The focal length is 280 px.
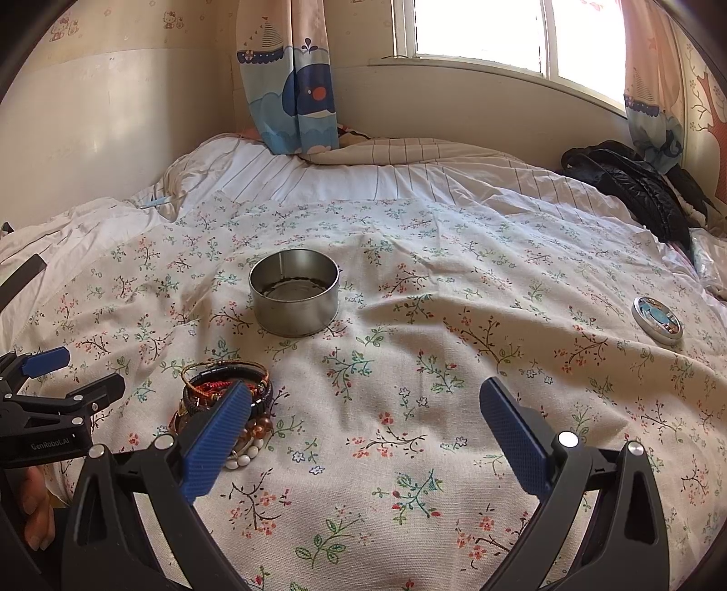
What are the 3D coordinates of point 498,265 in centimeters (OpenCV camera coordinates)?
(18.0, -5.4, 34.6)

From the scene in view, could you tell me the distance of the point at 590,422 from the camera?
6.33 inches

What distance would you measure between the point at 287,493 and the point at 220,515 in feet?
0.166

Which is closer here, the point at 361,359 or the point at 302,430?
the point at 302,430

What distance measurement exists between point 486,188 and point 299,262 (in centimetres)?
54.0

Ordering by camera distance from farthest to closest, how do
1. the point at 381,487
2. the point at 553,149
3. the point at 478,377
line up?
the point at 553,149
the point at 478,377
the point at 381,487

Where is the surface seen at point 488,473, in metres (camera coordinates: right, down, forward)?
(0.079, 0.108, 0.143)

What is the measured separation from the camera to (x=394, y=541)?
0.115 meters

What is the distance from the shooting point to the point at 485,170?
2.291 feet

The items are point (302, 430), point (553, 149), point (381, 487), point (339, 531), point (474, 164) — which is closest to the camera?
point (339, 531)

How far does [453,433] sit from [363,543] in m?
0.108

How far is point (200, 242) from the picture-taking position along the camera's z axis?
42.8cm

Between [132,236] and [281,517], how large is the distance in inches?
21.97

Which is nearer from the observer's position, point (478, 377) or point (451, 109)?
point (478, 377)

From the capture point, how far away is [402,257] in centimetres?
35.2

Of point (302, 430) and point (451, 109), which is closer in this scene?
point (302, 430)

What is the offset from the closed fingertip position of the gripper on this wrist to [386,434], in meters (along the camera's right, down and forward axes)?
(0.015, 0.062, 0.067)

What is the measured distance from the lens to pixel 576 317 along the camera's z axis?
0.257m

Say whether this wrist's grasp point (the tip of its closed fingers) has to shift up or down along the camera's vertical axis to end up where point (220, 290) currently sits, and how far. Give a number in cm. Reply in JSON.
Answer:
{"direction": "up", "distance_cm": 5.5}

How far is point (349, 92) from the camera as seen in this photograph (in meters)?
0.896

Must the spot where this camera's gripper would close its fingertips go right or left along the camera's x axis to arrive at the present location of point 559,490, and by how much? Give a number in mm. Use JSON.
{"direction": "right", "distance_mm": 45}

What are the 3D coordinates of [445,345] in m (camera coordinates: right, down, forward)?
(0.072, 0.037, 0.244)

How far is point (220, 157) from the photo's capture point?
70.3cm

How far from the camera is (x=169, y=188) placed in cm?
65.7

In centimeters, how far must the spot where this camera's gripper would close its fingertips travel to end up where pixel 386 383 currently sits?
10.4

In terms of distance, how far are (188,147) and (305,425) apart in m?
1.131

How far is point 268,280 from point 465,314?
0.730 ft
